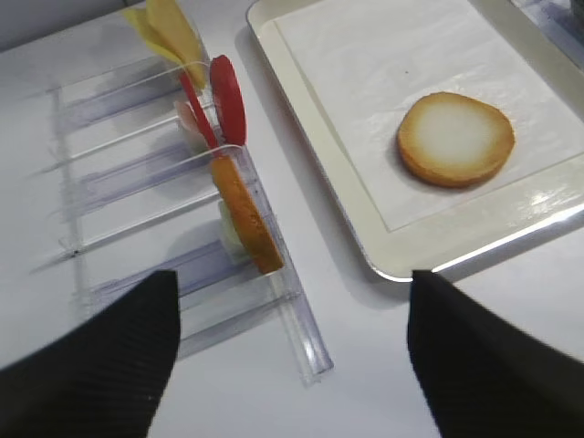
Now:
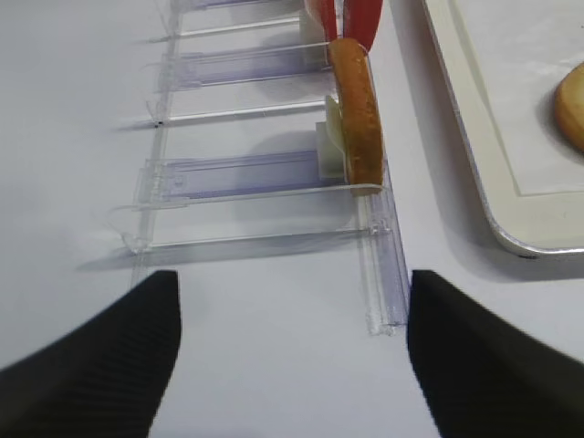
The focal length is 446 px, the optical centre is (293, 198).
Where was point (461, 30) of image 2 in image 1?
[313, 98]
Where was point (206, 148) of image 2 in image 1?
[126, 263]
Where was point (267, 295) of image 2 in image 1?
[216, 382]
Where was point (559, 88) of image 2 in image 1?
[398, 134]
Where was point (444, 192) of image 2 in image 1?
[335, 245]
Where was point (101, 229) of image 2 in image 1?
hidden
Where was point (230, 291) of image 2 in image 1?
[184, 389]
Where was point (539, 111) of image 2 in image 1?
[389, 155]
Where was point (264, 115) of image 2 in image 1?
[170, 217]
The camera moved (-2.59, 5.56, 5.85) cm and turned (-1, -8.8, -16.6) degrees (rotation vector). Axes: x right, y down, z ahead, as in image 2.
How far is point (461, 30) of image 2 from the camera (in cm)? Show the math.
In image 1: (313, 98)
Lens distortion: small
With the camera's turn undone = (313, 98) rotated by (1, 8.8, 16.6) degrees = (412, 108)
Parallax in y = 108 - 30 = 78 px
Pixels from centre = 108 - 198 = -90 px
Depth = (focal length * move down - pixels from centre * move ahead) / parallax = (446 * 5.56 - (-90) * 5.85) / 78 = (2479.76 - (-526.5)) / 78 = 3006.26 / 78 = 38.5 cm
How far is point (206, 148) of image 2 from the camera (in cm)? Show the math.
In image 1: (126, 263)
Lens distortion: small
With the camera's turn undone = (126, 263) rotated by (1, 8.8, 16.6) degrees = (190, 214)
Parallax in y = 214 - 148 = 66 px
Pixels from centre = 214 - 198 = 16 px
Depth = (focal length * move down - pixels from centre * move ahead) / parallax = (446 * 5.56 - 16 * 5.85) / 66 = (2479.76 - 93.6) / 66 = 2386.16 / 66 = 36.2 cm
